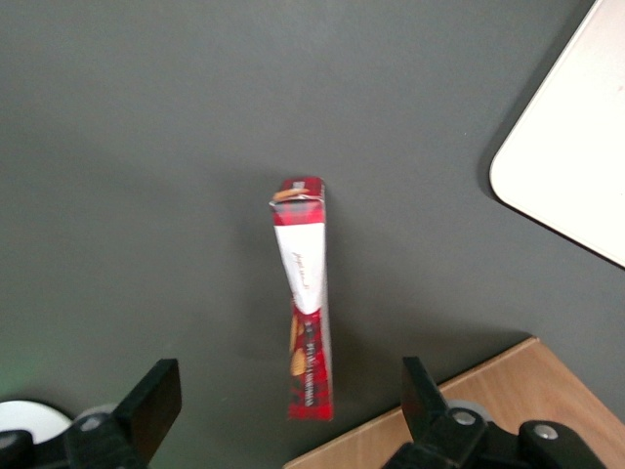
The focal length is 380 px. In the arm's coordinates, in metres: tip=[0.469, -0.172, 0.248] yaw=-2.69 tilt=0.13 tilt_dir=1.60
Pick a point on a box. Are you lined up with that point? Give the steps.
Box: pixel (306, 304)
Spot straight below the gripper: (307, 260)
Error right in the image: about -0.003 m
Error up in the image: about -0.040 m
Image right, in the arm's axes = (cos(yaw), sin(yaw)) = (cos(-2.69), sin(-2.69)) = (-0.900, -0.436)
Image up, in the arm's axes = (-sin(yaw), cos(yaw)) = (0.436, -0.900)
Move = error right * image right + error up * image up = -0.003 * (-0.900, -0.436) + (-0.040) * (0.436, -0.900) = (-0.015, 0.037) m
New position = tip + move = (0.469, -0.172) + (-0.015, 0.037) = (0.454, -0.135) m
Distance to move = sqrt((-0.015)^2 + 0.037^2) = 0.040 m
Lined up (within 0.02 m)? 0.040 >= 0.02, so no
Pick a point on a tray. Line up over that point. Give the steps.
Tray: pixel (577, 166)
Spot straight below the gripper: (307, 260)
Error right in the image: about 0.255 m
Error up in the image: about 0.061 m
Image right, in the arm's axes = (cos(yaw), sin(yaw)) = (cos(-2.69), sin(-2.69)) = (-0.900, -0.436)
Image up, in the arm's axes = (-sin(yaw), cos(yaw)) = (0.436, -0.900)
Move = error right * image right + error up * image up = 0.255 * (-0.900, -0.436) + 0.061 * (0.436, -0.900) = (-0.203, -0.166) m
New position = tip + move = (0.469, -0.172) + (-0.203, -0.166) = (0.266, -0.338) m
Distance to move = sqrt((-0.203)^2 + (-0.166)^2) = 0.262 m
Lined up already (within 0.02 m)? 0.262 >= 0.02, so no
